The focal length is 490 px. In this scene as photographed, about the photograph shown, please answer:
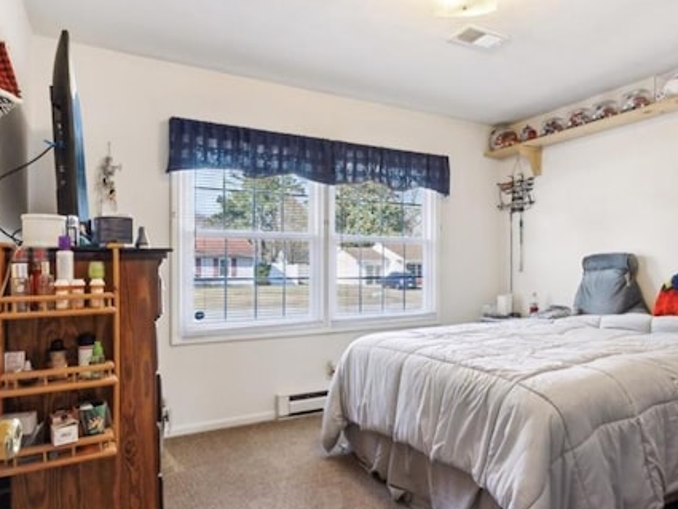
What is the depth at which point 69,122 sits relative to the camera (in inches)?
85.2

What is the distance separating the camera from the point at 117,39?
3266 millimetres

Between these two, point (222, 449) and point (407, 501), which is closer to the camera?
point (407, 501)

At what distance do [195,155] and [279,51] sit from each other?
0.91 metres

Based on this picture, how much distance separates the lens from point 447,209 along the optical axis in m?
4.57

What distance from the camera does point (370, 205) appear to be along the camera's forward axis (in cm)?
428

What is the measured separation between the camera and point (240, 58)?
11.3 ft

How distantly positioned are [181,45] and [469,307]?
323cm

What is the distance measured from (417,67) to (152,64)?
1800 mm

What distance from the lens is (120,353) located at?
183 centimetres

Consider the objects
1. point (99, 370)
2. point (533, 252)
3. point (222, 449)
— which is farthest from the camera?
point (533, 252)

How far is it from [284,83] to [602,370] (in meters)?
3.06

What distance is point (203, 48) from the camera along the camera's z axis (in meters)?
3.33

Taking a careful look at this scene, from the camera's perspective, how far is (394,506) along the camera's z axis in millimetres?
2254

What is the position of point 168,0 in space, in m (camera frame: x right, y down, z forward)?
(-0.89, -1.34, 2.78)

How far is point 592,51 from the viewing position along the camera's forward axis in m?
3.09

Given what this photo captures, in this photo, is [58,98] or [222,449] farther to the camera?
[222,449]

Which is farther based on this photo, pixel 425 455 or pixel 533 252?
pixel 533 252

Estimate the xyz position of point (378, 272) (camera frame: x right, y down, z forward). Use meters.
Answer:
(0.37, 0.16, 4.30)

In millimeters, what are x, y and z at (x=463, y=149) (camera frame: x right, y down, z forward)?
(1225, -1019, 4660)

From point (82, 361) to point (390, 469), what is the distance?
147 centimetres

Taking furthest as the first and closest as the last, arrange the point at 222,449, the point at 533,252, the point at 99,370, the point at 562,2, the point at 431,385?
the point at 533,252
the point at 222,449
the point at 562,2
the point at 431,385
the point at 99,370

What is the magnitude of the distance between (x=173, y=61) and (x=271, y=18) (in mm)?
987
